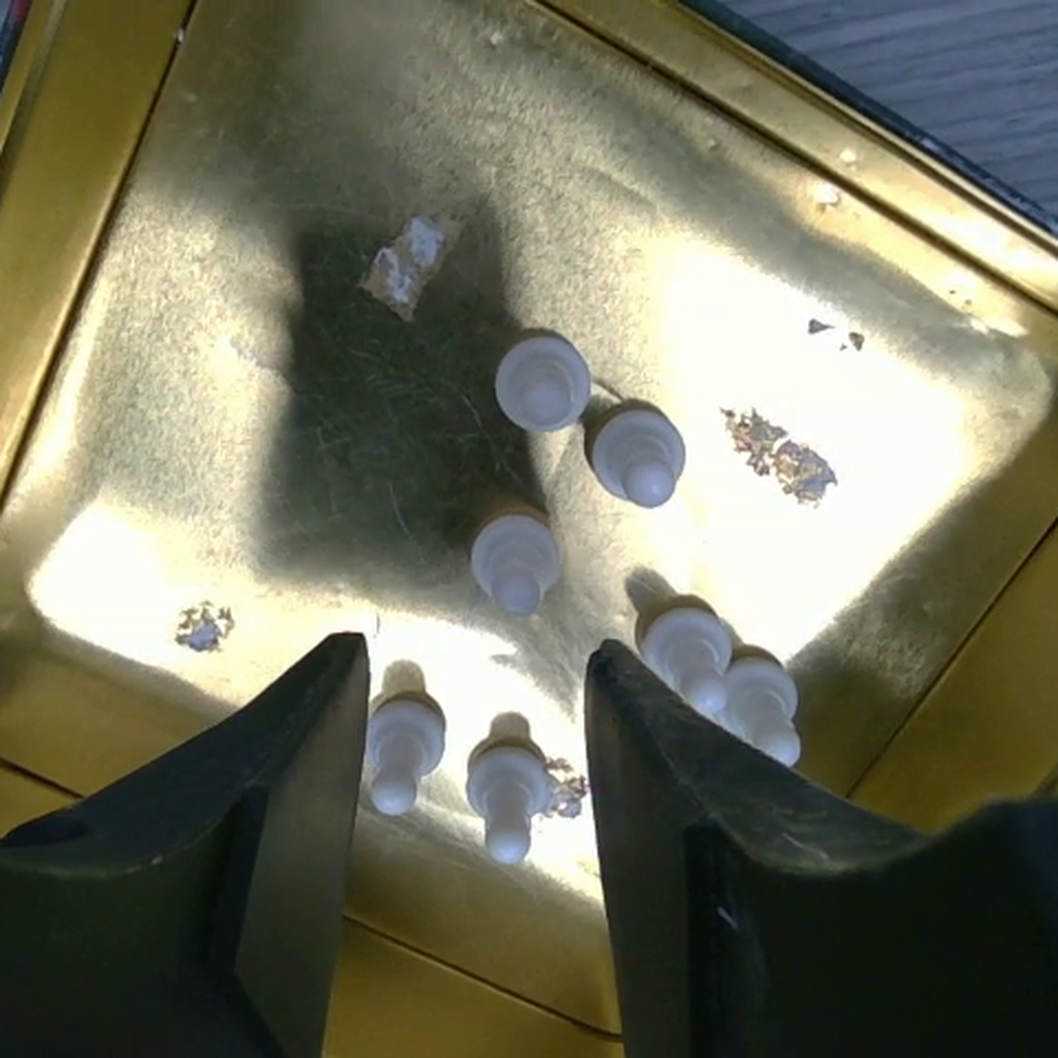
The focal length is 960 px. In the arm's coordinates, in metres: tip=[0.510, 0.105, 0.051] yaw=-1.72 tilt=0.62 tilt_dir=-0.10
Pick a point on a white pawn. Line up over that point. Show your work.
White pawn: at (406, 737)
Going straight down, the gripper lands at: (477, 598)
Offset right in the picture ≈ -0.013 m
Offset up in the picture ≈ -0.026 m
Picture right, in the arm's axes = (cos(yaw), sin(yaw)) = (cos(-1.72), sin(-1.72)) = (-0.149, -0.989)
Picture up, in the arm's axes = (-sin(yaw), cos(yaw)) = (0.989, -0.149)
Move = offset right × picture right + offset up × picture up = -0.013 × (-0.149, -0.989) + (-0.026) × (0.989, -0.149) = (-0.024, 0.017) m
Target = tip + move = (0.510, 0.105) + (-0.024, 0.017) = (0.486, 0.122) m
Distance to move = √((-0.024)² + 0.017²) = 0.029 m
Lined up already (within 0.02 m)? 0.029 ≥ 0.02, so no
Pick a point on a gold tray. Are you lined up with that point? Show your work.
Gold tray: at (1023, 483)
Going straight down, the gripper lands at: (477, 598)
Offset right in the picture ≈ 0.097 m
Offset up in the picture ≈ 0.023 m
Picture right, in the arm's axes = (cos(yaw), sin(yaw)) = (cos(-1.72), sin(-1.72)) = (-0.149, -0.989)
Picture up, in the arm's axes = (-sin(yaw), cos(yaw)) = (0.989, -0.149)
Move = offset right × picture right + offset up × picture up = 0.097 × (-0.149, -0.989) + 0.023 × (0.989, -0.149) = (0.008, -0.099) m
Target = tip + move = (0.510, 0.105) + (0.008, -0.099) = (0.518, 0.006) m
Distance to move = √(0.008² + (-0.099)²) = 0.099 m
Lined up (within 0.02 m)? 0.099 ≥ 0.02, so no
